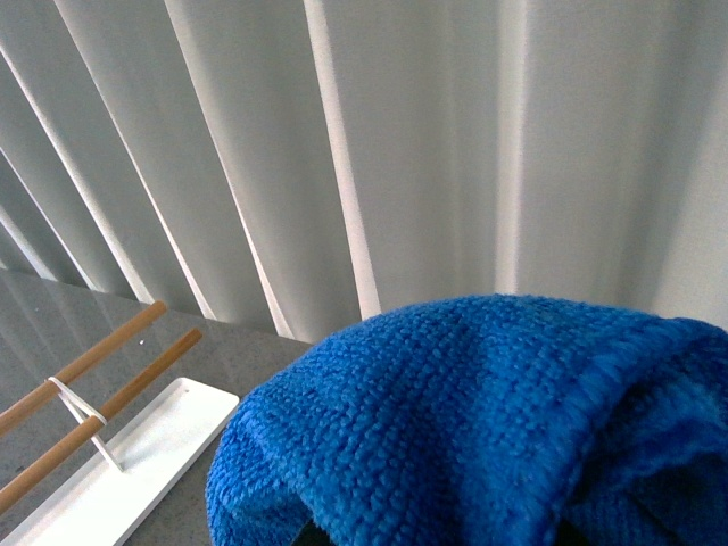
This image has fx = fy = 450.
additional distance the spot at pixel (29, 98) beyond the spot at pixel (173, 478): 112 millimeters
the spot at pixel (586, 312) depth value: 81 millimeters
greater camera distance (the spot at pixel (130, 54), the spot at pixel (455, 23)): The spot at pixel (130, 54)
camera range to the spot at pixel (372, 112): 389 millimeters
the spot at pixel (518, 26) observed depth: 284 millimeters
Euclidean the spot at pixel (29, 98)–the spot at pixel (586, 312): 708 millimeters
